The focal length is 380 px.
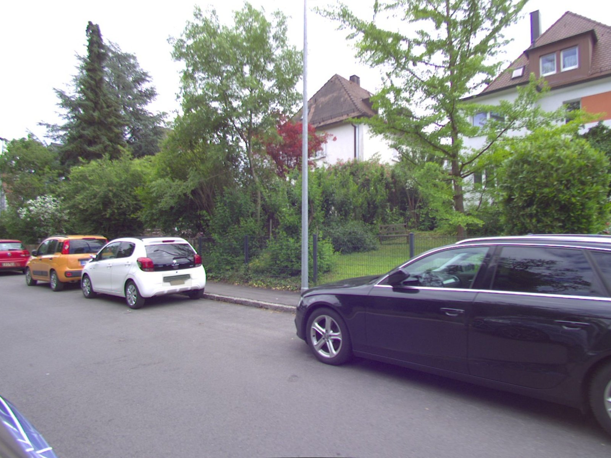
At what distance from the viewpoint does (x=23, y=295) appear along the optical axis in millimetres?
10221

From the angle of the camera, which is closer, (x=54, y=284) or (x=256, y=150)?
(x=54, y=284)

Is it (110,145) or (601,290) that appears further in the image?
(110,145)

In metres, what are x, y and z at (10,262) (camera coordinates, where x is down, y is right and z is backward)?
(1.32, -11.99, -15.80)

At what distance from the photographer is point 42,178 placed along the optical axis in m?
23.0

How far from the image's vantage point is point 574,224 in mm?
6283

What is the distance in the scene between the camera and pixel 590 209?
243 inches

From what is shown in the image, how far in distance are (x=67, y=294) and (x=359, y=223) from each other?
999 centimetres

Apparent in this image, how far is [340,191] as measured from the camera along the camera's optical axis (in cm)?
1436

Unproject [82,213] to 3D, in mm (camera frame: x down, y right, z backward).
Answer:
(-704, -10727, -18611)

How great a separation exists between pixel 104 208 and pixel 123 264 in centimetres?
1158

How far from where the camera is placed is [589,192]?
241 inches

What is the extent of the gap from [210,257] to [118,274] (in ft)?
12.0

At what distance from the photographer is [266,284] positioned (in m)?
9.94

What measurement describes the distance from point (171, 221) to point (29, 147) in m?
16.9

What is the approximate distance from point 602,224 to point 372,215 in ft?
39.0

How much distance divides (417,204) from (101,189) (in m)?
15.5

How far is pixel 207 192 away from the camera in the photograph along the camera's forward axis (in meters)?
16.4

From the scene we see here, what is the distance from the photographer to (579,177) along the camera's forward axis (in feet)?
20.7

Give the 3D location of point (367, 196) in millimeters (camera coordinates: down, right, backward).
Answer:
(-1505, 2955, -18033)

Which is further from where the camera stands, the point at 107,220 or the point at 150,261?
the point at 107,220

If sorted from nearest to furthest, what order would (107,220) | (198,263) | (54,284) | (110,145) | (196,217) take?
(198,263) < (54,284) < (196,217) < (107,220) < (110,145)

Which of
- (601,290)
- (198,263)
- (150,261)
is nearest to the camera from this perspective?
(601,290)
